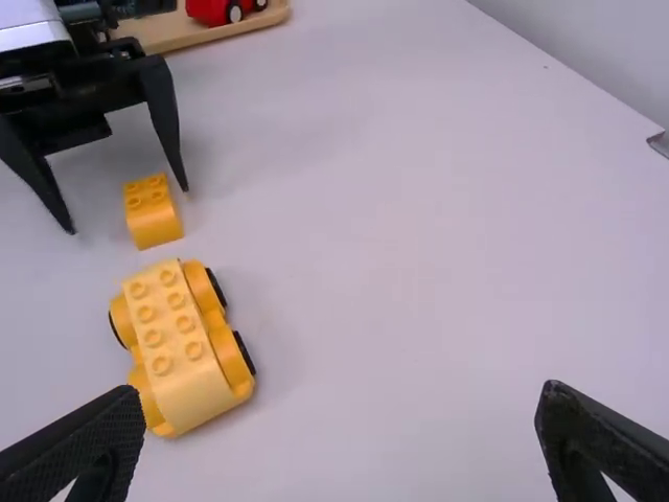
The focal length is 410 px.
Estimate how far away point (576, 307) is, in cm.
25.3
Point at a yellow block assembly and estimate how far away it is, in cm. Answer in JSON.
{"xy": [193, 370], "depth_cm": 19.5}
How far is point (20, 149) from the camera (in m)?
0.239
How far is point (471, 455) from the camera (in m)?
0.206
